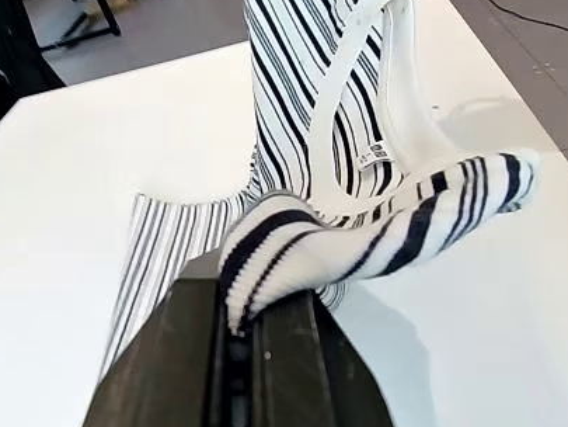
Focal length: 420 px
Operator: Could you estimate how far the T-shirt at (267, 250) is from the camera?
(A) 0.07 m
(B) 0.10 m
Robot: A
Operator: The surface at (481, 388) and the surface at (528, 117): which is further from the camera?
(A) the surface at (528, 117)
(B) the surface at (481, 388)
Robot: A
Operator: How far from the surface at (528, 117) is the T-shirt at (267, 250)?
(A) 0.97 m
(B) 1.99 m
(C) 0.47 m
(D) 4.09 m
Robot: C
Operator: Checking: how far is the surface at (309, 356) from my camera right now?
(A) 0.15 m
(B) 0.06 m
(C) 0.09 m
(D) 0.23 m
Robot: B
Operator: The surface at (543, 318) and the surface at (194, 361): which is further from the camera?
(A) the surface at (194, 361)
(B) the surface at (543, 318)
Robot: B
